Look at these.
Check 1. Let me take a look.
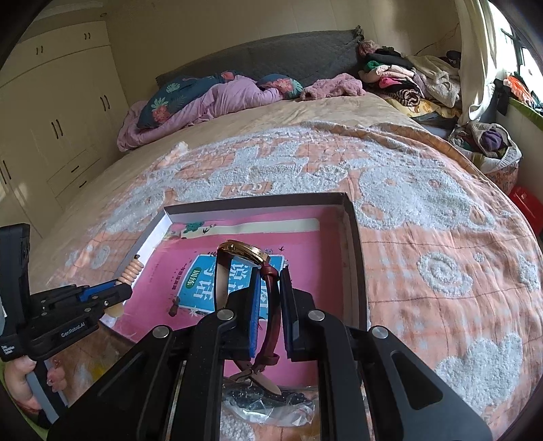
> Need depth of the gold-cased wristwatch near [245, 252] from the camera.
The gold-cased wristwatch near [245, 252] sits about 126 millimeters away.
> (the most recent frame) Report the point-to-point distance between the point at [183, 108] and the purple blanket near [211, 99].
The distance is about 213 millimeters.
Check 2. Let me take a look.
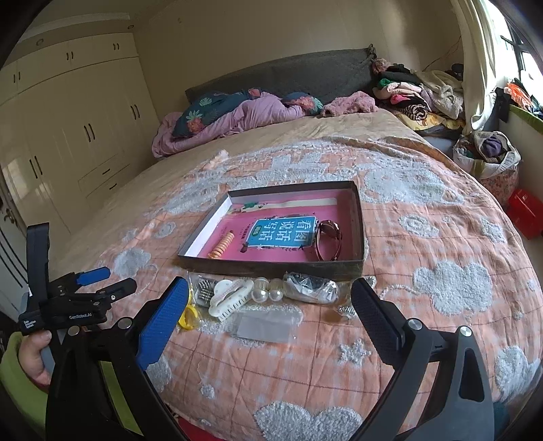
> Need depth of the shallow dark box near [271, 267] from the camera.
That's 285 millimeters.
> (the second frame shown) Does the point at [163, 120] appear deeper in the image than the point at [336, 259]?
Yes.
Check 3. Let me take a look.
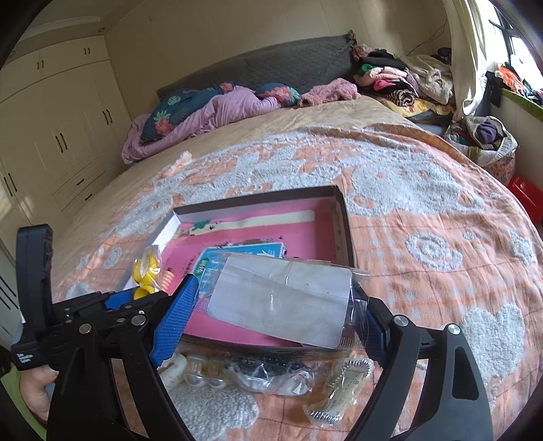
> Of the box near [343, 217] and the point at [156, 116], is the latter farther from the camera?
Yes.
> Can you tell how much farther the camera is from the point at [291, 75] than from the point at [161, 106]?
286 millimeters.
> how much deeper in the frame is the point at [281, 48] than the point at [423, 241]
Estimated 1240 millimeters.
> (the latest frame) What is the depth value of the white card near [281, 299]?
Estimated at 95 millimeters.
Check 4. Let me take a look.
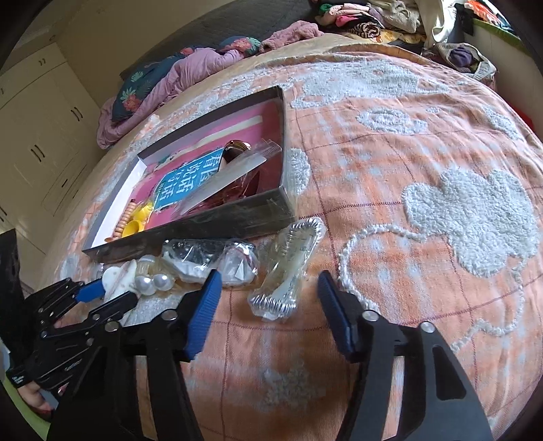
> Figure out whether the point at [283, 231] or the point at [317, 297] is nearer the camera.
Closer: the point at [317, 297]
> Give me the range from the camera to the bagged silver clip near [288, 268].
Approximately 115 millimeters.
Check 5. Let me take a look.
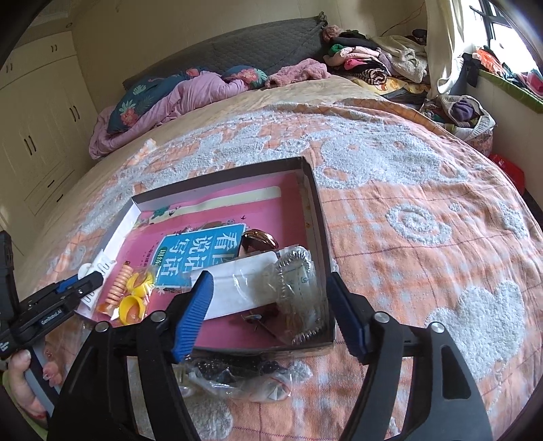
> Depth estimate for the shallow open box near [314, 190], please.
210 millimeters from the camera.
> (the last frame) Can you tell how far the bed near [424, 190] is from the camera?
219 millimeters, roughly.
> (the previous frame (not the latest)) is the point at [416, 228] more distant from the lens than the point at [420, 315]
Yes.
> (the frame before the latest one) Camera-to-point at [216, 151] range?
About 262 millimeters from the camera.
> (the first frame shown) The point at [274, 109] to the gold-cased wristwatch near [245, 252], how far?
It comes to 1129 millimeters.
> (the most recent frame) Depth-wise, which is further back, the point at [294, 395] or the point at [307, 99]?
My answer is the point at [307, 99].
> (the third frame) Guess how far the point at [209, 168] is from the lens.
The camera is 632 millimeters from the point at [209, 168].
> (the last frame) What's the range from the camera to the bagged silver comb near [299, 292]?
126 millimeters or so.
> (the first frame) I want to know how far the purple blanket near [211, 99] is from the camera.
1231 millimeters, roughly.
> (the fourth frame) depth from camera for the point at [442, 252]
Close to 95 millimeters.
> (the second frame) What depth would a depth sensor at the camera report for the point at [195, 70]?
I'd estimate 1987 millimeters.
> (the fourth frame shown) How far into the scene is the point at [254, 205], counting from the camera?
It's 128 millimeters away.
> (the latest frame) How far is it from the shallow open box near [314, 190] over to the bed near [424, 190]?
Estimated: 160 millimeters.
